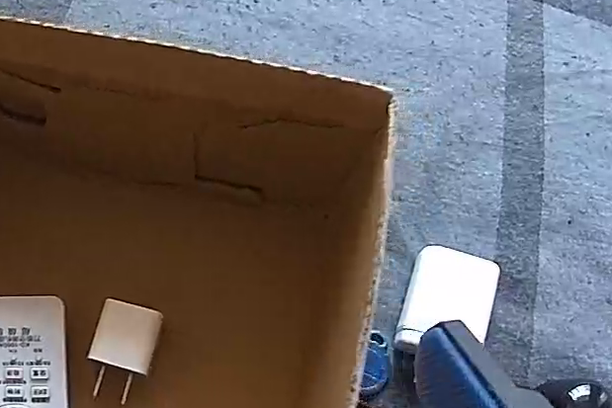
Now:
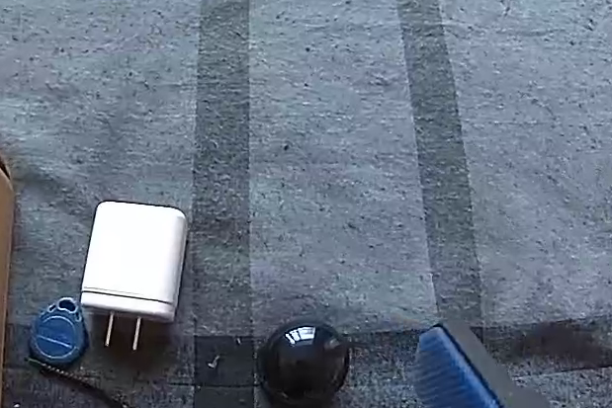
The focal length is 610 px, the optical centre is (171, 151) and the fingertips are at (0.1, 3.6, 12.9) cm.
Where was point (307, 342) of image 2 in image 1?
[585, 398]
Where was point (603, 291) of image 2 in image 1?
out of view
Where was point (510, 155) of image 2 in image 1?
out of view
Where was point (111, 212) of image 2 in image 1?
[441, 257]
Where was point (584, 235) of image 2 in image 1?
out of view
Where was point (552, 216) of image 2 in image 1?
out of view
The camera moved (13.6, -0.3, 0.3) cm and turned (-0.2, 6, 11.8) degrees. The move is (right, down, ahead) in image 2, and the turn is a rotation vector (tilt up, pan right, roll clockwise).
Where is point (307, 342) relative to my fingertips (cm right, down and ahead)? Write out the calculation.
Same point in image 1: (585, 398)
Lens distortion: too large to triangulate
Depth ≈ 23.3 cm
Right of the camera ≈ 5.5 cm
Down from the camera ≈ 7.7 cm
From the fingertips = (right, down, depth) - fingertips = (5.5, 7.7, 23.3) - (0.1, 3.6, 12.9) = (5.4, 4.1, 10.4) cm
Would closing now pinch that exact spot? no
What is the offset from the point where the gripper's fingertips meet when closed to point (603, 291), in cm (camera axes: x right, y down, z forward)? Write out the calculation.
Same point in image 1: out of view, so can't triangulate
Depth ≈ 25.6 cm
Right of the camera ≈ 22.8 cm
Down from the camera ≈ 7.4 cm
From the fingertips = (right, down, depth) - fingertips = (22.8, 7.4, 25.6) - (0.1, 3.6, 12.9) = (22.7, 3.8, 12.7) cm
Would closing now pinch that exact spot? no
